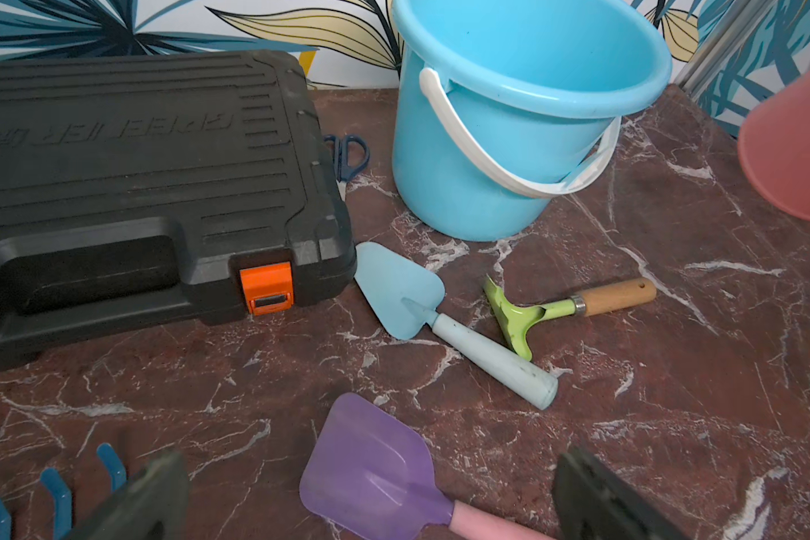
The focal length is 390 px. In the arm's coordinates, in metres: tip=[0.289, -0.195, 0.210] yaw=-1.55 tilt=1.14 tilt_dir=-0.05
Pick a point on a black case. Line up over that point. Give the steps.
Black case: at (52, 202)
Where the gripper would land: (320, 529)
Offset right in the image ≈ -0.210 m
Offset up in the image ≈ 0.175 m
Image right, in the arm's axes = (cos(yaw), sin(yaw)) = (cos(-1.55), sin(-1.55)) = (0.021, -1.000)
Image up, in the arm's axes = (-sin(yaw), cos(yaw)) = (1.000, 0.021)
Move = offset right * image right + offset up * image up = -0.210 * (0.021, -1.000) + 0.175 * (1.000, 0.021) = (0.171, 0.214) m
New position = tip + move = (0.289, -0.195) + (0.171, 0.214) = (0.460, 0.019) m
Distance to move = sqrt(0.171^2 + 0.214^2) = 0.274 m
Lined up before the move (within 0.02 m)? 0.274 >= 0.02, so no
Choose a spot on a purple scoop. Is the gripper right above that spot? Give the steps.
Purple scoop: at (369, 484)
Where the gripper would land: (320, 529)
Offset right in the image ≈ 0.030 m
Offset up in the image ≈ 0.023 m
Image right, in the arm's axes = (cos(yaw), sin(yaw)) = (cos(-1.55), sin(-1.55)) = (0.021, -1.000)
Image up, in the arm's axes = (-sin(yaw), cos(yaw)) = (1.000, 0.021)
Move = offset right * image right + offset up * image up = 0.030 * (0.021, -1.000) + 0.023 * (1.000, 0.021) = (0.024, -0.030) m
New position = tip + move = (0.289, -0.195) + (0.024, -0.030) = (0.313, -0.225) m
Distance to move = sqrt(0.024^2 + (-0.030)^2) = 0.038 m
Lined up (within 0.02 m)? 0.038 >= 0.02, so no
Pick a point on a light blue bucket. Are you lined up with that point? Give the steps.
Light blue bucket: at (533, 57)
Where the gripper would land: (320, 529)
Offset right in the image ≈ 0.184 m
Offset up in the image ≈ 0.372 m
Image right, in the arm's axes = (cos(yaw), sin(yaw)) = (cos(-1.55), sin(-1.55)) = (0.021, -1.000)
Image up, in the arm's axes = (-sin(yaw), cos(yaw)) = (1.000, 0.021)
Move = offset right * image right + offset up * image up = 0.184 * (0.021, -1.000) + 0.372 * (1.000, 0.021) = (0.376, -0.176) m
New position = tip + move = (0.289, -0.195) + (0.376, -0.176) = (0.665, -0.371) m
Distance to move = sqrt(0.376^2 + (-0.176)^2) = 0.415 m
Lined up (within 0.02 m)? 0.415 >= 0.02, so no
